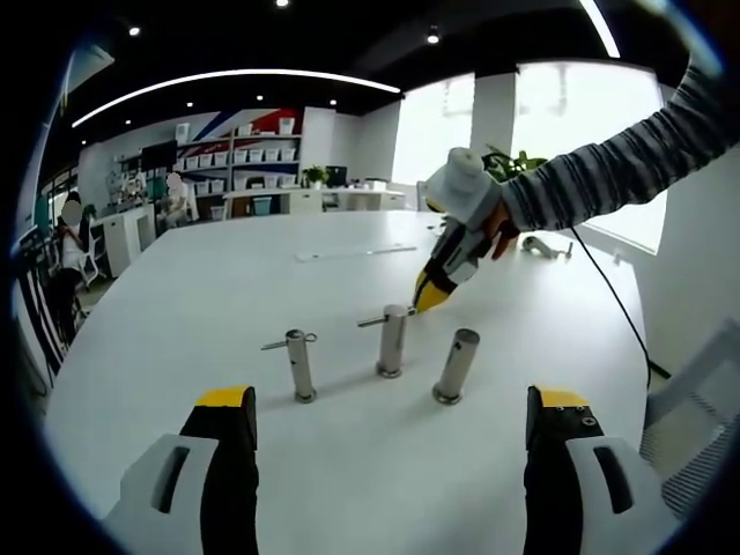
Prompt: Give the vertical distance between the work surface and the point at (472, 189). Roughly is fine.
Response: It's 17 cm up.

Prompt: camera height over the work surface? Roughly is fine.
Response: It's 16 cm up.

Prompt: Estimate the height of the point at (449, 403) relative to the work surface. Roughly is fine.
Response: Its height is 0 cm.

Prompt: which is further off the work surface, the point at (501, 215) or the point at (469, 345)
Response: It's the point at (501, 215).

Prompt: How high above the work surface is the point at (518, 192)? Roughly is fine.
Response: It's 17 cm up.

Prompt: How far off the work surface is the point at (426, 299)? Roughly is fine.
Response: Its height is 2 cm.

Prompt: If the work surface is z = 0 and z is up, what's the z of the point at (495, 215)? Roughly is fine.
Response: Its height is 14 cm.

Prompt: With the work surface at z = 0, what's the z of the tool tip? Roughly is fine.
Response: The tips are 6 cm up.

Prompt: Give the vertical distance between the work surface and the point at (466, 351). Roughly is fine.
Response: Its height is 6 cm.

